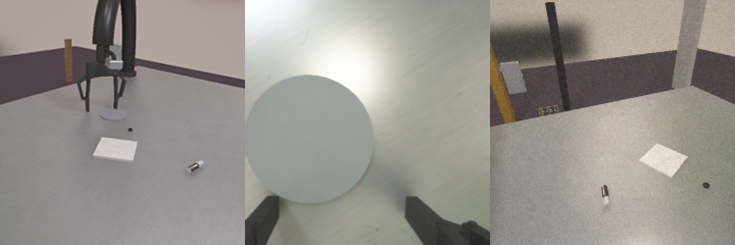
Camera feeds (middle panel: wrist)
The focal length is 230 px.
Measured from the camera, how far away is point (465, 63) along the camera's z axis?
17.3 centimetres

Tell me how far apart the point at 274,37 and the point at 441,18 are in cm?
11.6

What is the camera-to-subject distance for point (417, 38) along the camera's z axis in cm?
16.7

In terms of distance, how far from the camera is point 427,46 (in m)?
0.169

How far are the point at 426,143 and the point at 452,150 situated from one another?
0.020 metres

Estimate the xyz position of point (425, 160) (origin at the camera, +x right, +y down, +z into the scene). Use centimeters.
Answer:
(4.1, 2.8, 17.0)

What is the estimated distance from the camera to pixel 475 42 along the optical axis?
0.572 feet

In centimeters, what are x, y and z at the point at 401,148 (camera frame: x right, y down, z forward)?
(2.4, 1.9, 16.7)

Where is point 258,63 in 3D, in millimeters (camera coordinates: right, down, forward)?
(-74, -40, 150)

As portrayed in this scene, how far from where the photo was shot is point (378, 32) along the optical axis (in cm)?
16.3

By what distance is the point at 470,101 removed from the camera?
175 millimetres

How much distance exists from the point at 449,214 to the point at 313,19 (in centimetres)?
17.1

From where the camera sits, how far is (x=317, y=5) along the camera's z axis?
6.14 inches

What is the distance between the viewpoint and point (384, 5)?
0.536 ft

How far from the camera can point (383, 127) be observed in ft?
0.540
